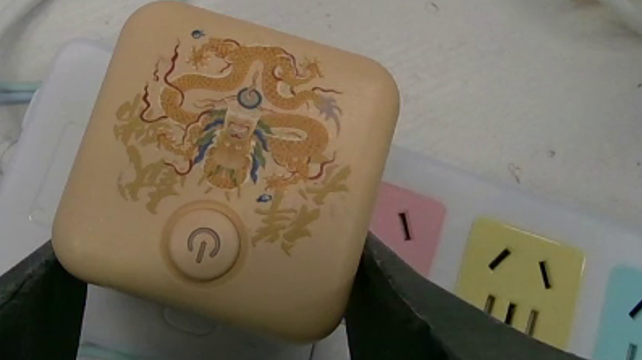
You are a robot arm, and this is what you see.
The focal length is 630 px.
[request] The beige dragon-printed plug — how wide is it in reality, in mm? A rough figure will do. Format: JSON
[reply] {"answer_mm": 54}
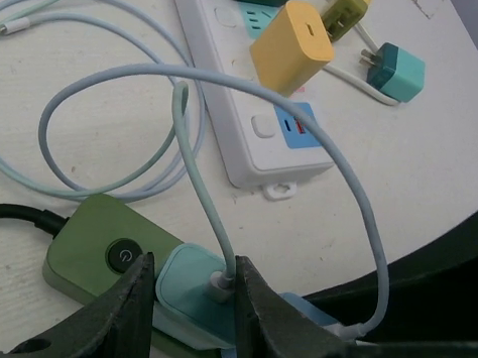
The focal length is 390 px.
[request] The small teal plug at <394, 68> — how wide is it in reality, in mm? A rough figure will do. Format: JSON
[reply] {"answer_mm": 44}
